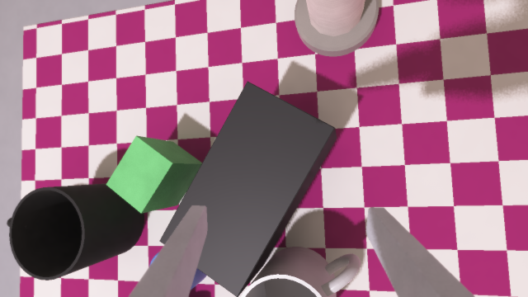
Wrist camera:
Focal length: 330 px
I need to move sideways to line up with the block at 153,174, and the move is 0.121 m to the left.
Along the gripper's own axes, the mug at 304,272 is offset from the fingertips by 0.024 m to the right, 0.114 m down and 0.116 m forward.
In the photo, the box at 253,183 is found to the left of the gripper.
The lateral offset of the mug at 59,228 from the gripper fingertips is 0.257 m to the left.
